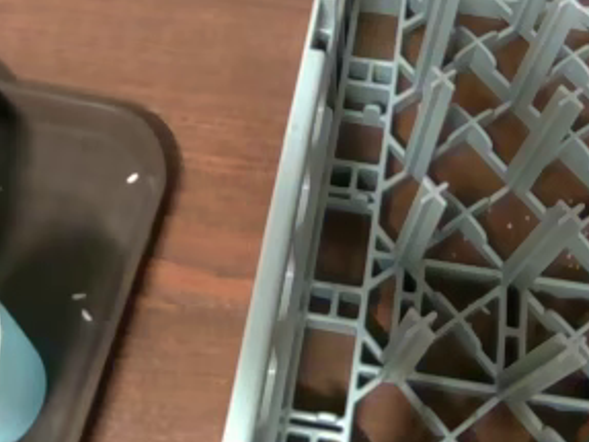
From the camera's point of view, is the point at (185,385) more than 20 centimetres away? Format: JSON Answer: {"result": true}
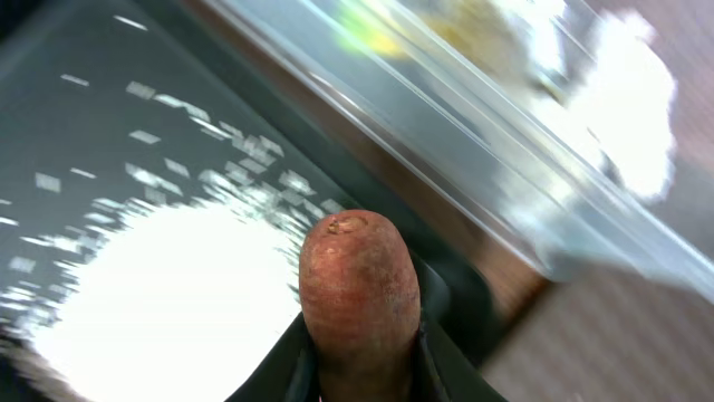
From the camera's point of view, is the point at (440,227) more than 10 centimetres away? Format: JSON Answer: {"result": true}
